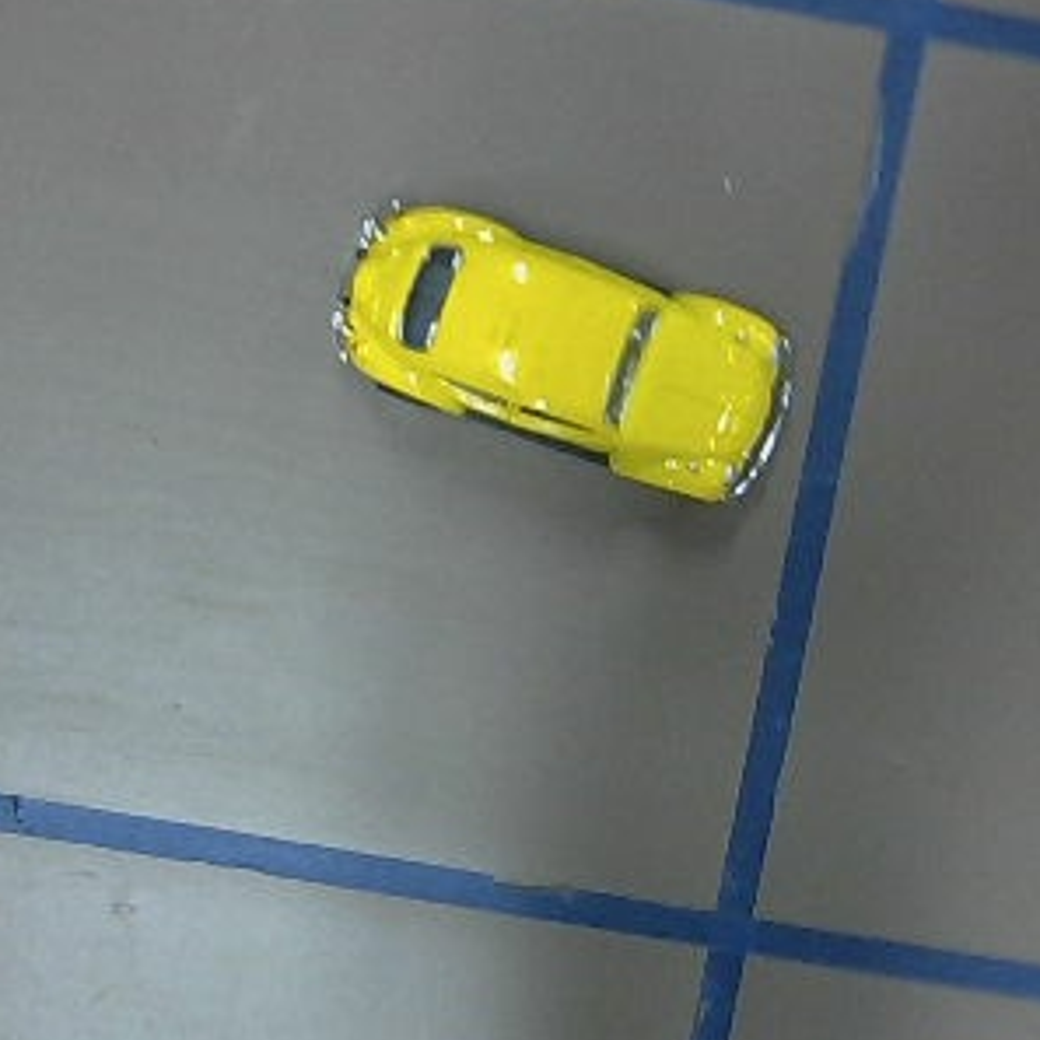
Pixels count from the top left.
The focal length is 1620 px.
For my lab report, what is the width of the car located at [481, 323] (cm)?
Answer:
4.8
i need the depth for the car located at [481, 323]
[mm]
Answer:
435
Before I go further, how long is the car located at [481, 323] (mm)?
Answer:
125
